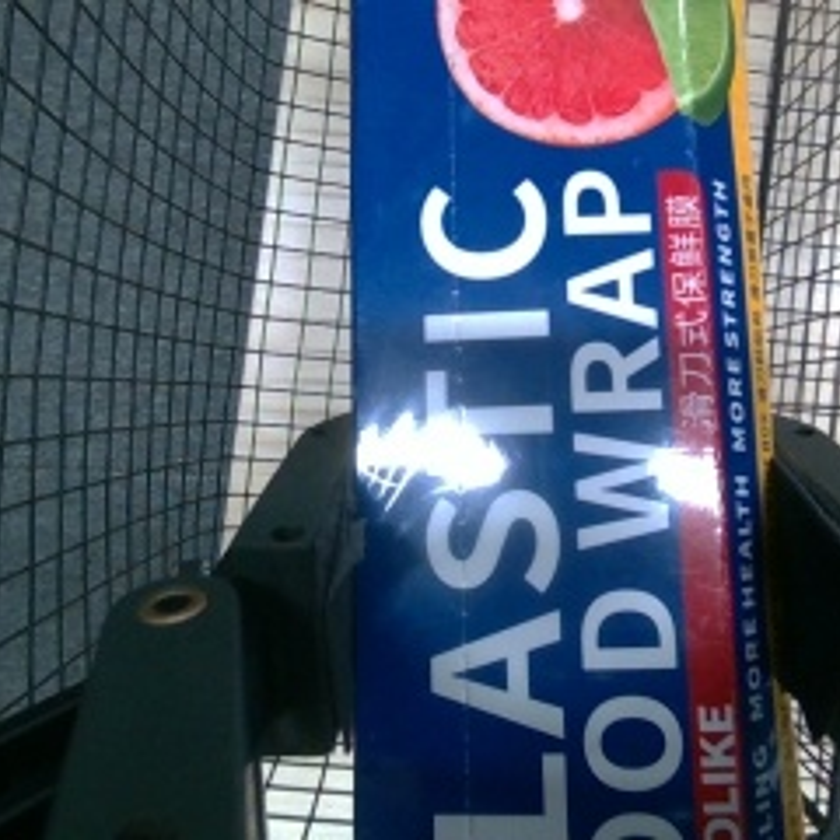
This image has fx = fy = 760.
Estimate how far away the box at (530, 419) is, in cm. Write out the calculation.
True span ~ 4.7 cm
Edges: (344, 422), (764, 417)
Span in pixels = sqrt((764 - 344)**2 + (422 - 417)**2) = 420 px
Depth = focal length * true span / span in pixels = 760 * 4.7 / 420 = 8.5 cm
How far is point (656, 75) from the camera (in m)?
0.091
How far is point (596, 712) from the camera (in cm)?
8.0
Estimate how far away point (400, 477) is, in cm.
8.5
